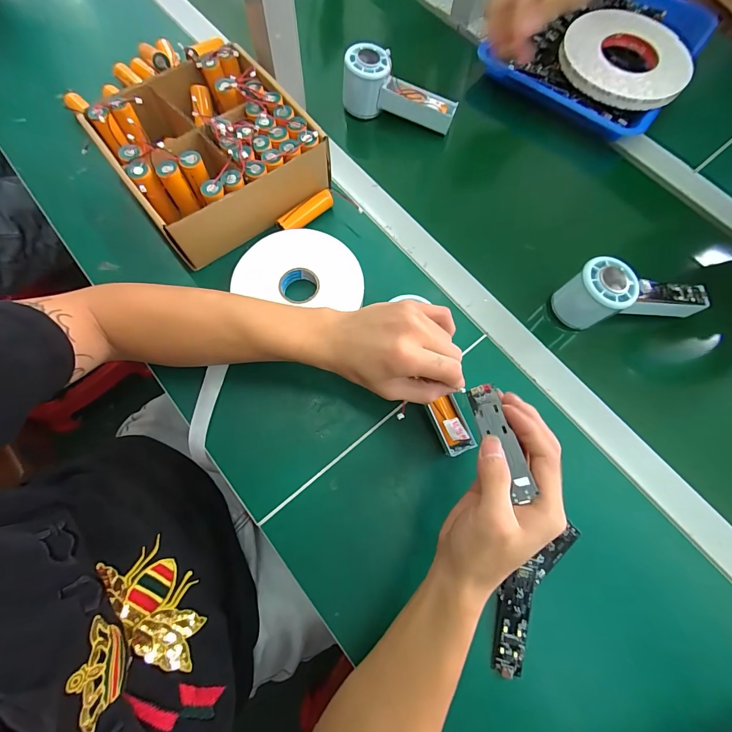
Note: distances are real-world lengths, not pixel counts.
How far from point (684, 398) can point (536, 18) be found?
49.8cm

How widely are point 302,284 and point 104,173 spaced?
274 millimetres

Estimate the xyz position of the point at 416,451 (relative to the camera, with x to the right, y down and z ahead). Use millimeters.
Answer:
(49, 83, 340)

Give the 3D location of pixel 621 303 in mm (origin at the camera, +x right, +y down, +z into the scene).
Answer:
(247, -60, 337)

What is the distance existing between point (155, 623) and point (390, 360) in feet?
0.944

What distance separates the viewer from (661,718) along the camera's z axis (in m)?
0.289

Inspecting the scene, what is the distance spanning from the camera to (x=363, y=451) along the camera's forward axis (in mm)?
341

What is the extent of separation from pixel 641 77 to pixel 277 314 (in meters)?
0.582

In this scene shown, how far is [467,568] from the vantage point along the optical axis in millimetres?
234

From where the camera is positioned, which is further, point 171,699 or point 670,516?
point 670,516

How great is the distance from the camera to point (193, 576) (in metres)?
0.318

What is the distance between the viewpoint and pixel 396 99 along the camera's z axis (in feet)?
1.496

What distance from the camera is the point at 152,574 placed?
0.301 meters

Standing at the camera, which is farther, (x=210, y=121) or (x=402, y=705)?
(x=210, y=121)

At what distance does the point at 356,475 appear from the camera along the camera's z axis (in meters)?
0.335

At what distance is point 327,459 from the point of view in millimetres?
338

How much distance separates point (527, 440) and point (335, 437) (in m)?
0.175

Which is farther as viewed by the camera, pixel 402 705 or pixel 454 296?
pixel 454 296

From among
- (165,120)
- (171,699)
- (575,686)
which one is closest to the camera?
(171,699)

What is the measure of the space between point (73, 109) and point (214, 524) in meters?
0.539

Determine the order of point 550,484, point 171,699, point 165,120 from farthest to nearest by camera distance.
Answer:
point 165,120, point 171,699, point 550,484

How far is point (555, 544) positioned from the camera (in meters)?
0.315

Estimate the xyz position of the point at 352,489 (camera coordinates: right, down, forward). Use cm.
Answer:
(-1.3, 11.8, 33.1)
